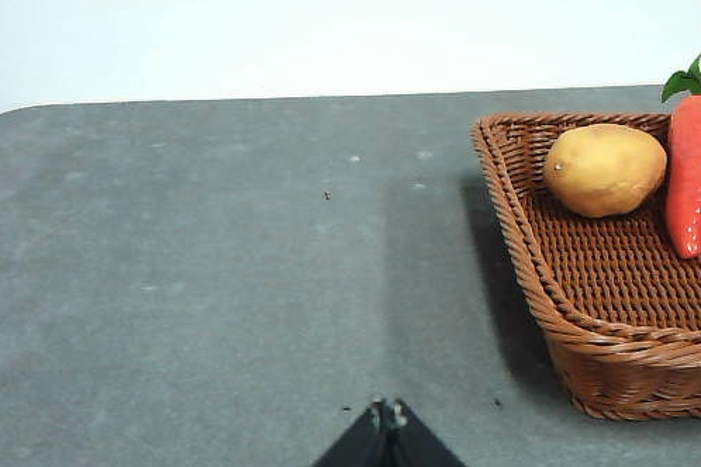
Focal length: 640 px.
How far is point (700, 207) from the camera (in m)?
0.414
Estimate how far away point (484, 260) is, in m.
0.425
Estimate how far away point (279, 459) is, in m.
0.280
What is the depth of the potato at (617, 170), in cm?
43.0
